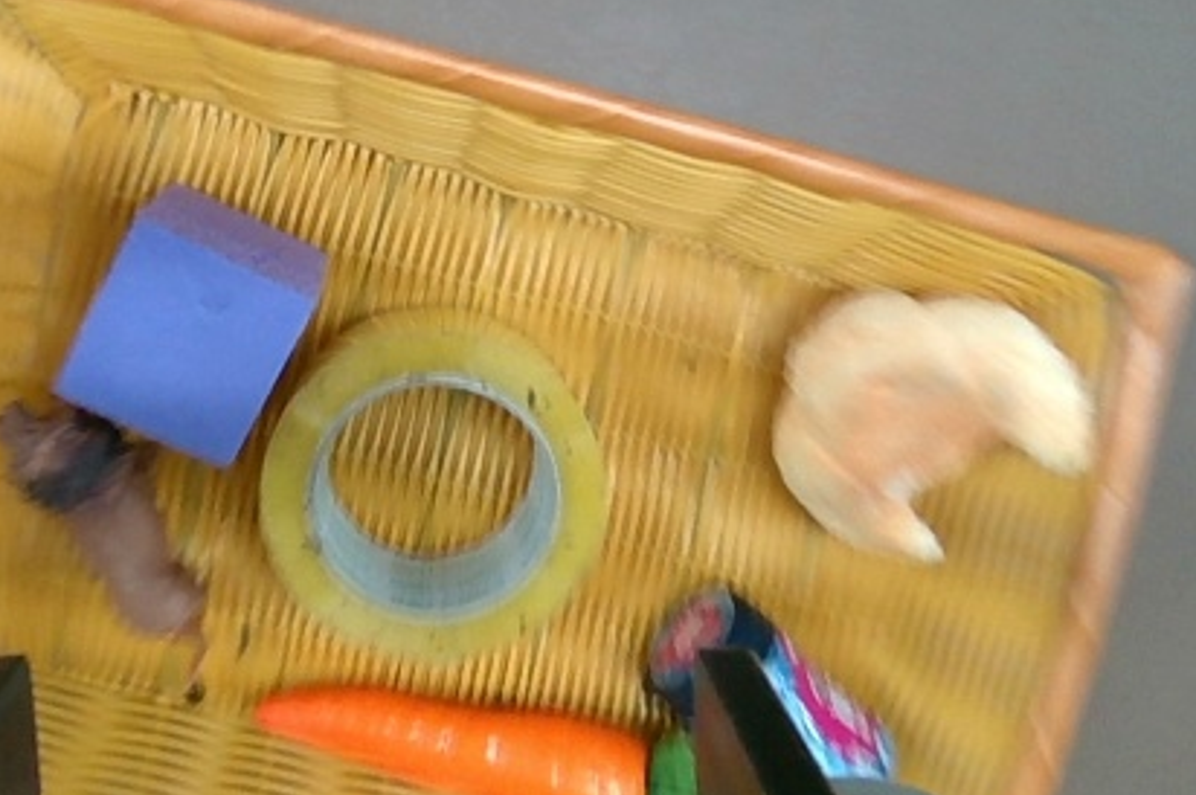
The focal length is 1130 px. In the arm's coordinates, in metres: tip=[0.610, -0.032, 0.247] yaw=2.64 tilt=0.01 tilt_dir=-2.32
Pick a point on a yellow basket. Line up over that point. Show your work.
Yellow basket: at (657, 248)
Where the gripper would land: (401, 377)
Offset right in the image ≈ 0.090 m
Offset up in the image ≈ 0.037 m
Image right, in the arm's axes = (cos(yaw), sin(yaw)) = (cos(2.64), sin(2.64)) = (-0.877, 0.481)
Image up, in the arm's axes = (-sin(yaw), cos(yaw)) = (-0.481, -0.877)
Move = offset right · image right + offset up · image up = 0.090 · (-0.877, 0.481) + 0.037 · (-0.481, -0.877) = (-0.097, 0.011) m
Goal = tip + move = (0.610, -0.032) + (-0.097, 0.011) = (0.513, -0.021) m
Distance to move = √((-0.097)² + 0.011²) = 0.098 m
Lined up before moving (within 0.02 m)? 0.098 ≥ 0.02, so no
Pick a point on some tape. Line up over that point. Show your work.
Tape: at (471, 602)
Where the gripper would land: (401, 377)
Offset right in the image ≈ 0.023 m
Offset up in the image ≈ -0.079 m
Image right, in the arm's axes = (cos(yaw), sin(yaw)) = (cos(2.64), sin(2.64)) = (-0.877, 0.481)
Image up, in the arm's axes = (-sin(yaw), cos(yaw)) = (-0.481, -0.877)
Move = offset right · image right + offset up · image up = 0.023 · (-0.877, 0.481) + (-0.079) · (-0.481, -0.877) = (0.018, 0.080) m
Goal = tip + move = (0.610, -0.032) + (0.018, 0.080) = (0.628, 0.048) m
Distance to move = √(0.018² + 0.080²) = 0.082 m
Lined up before moving (within 0.02 m)? 0.082 ≥ 0.02, so no
